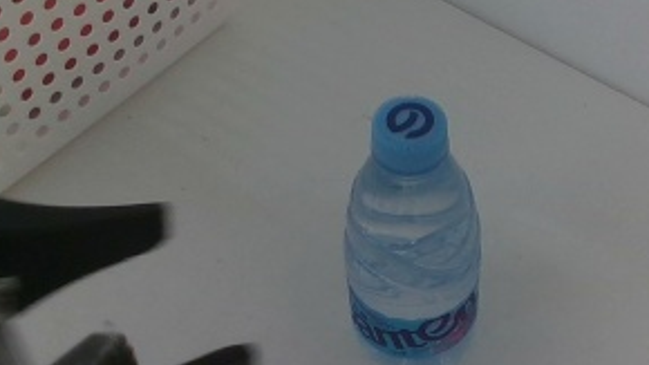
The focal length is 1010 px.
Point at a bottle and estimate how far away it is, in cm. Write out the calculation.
Position in the image: (412, 222)
Edges: (345, 229), (480, 229)
Apparent span = 480 - 345 = 135 px
Physical span ≈ 5.9 cm
Distance = focal length · physical span / apparent span = 1010 · 5.9 / 135 = 44.1 cm
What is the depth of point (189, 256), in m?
0.56
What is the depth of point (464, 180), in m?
0.43
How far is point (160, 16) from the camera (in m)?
0.61
